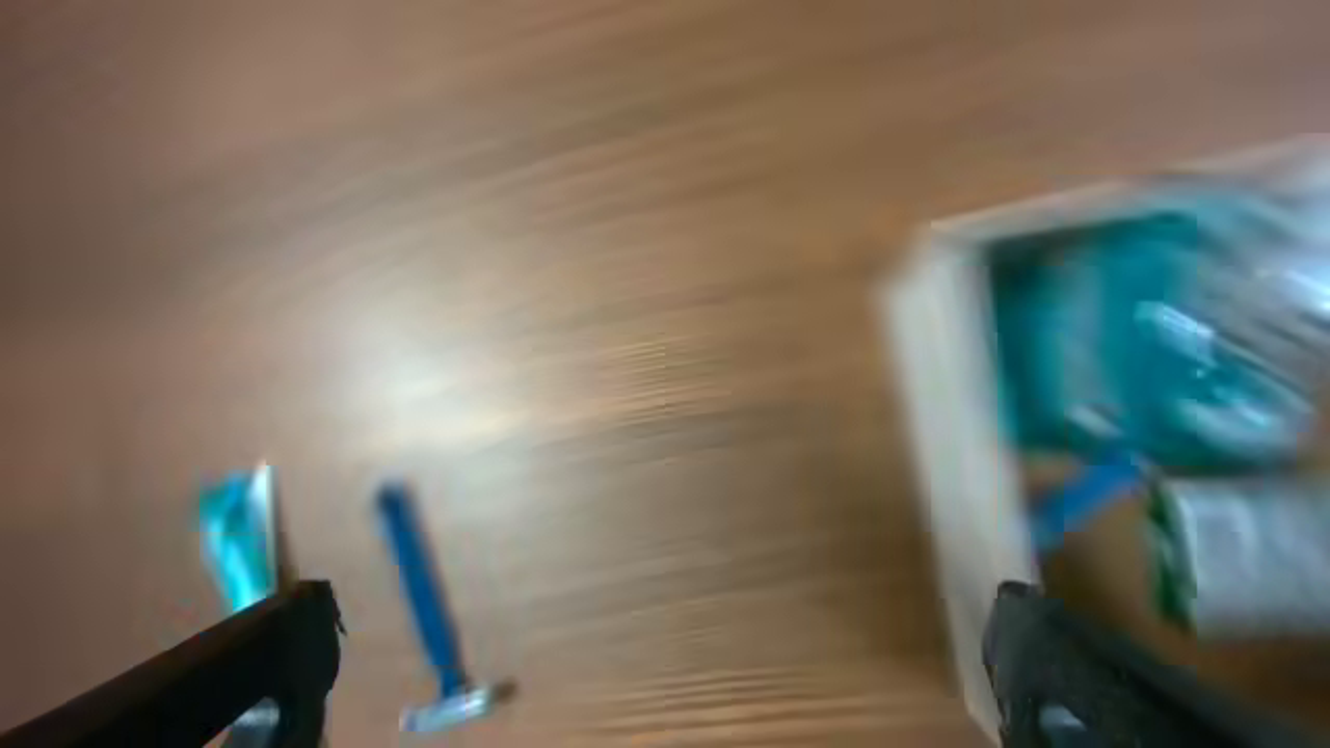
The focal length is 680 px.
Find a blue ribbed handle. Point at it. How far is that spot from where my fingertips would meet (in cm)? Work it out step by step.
Where the fingertips would meet: at (659, 614), depth ≈ 9.5 cm
Blue ribbed handle: at (400, 516), depth ≈ 33.3 cm
Ahead = object depth - fingertip depth = 33.3 - 9.5 = 23.8 cm
Right of the fingertips ≈ -13.1 cm
Down from the fingertips ≈ 3.6 cm
Total distance = √(ahead² + right² + down²) = √(23.8² + (-13.1)² + 3.6²) = 27.4 cm
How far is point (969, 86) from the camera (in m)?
0.32
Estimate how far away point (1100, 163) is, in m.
0.31
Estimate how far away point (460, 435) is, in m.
0.33
